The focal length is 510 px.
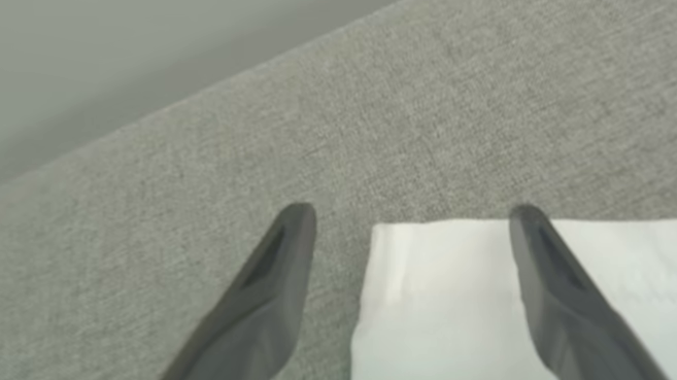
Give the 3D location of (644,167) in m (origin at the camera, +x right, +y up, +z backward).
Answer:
(0.071, 0.005, -0.107)

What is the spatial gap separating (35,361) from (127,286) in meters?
0.029

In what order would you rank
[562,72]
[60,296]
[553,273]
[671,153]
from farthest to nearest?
[60,296] → [562,72] → [671,153] → [553,273]

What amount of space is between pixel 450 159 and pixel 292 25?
39.1cm

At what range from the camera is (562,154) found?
0.116 metres

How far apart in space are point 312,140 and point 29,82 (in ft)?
1.371

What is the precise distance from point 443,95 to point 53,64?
0.425m

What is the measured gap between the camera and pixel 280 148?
0.486ft

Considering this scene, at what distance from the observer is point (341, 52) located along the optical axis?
0.161 metres

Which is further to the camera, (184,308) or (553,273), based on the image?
(184,308)

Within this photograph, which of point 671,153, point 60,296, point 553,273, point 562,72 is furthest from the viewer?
point 60,296

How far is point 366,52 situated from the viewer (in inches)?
6.17

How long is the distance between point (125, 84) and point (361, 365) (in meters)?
0.444

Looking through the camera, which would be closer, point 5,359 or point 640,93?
point 640,93

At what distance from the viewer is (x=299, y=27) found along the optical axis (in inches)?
19.14

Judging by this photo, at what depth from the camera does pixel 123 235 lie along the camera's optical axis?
6.00 inches

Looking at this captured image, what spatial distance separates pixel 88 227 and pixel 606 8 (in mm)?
163

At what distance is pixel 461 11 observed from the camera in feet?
0.498

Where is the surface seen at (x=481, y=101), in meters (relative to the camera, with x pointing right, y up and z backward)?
(0.039, 0.024, -0.131)

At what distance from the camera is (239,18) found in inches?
18.25

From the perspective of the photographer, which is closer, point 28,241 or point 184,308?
point 184,308

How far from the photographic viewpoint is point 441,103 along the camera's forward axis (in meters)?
0.136

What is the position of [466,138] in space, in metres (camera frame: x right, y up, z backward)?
(0.033, 0.013, -0.128)
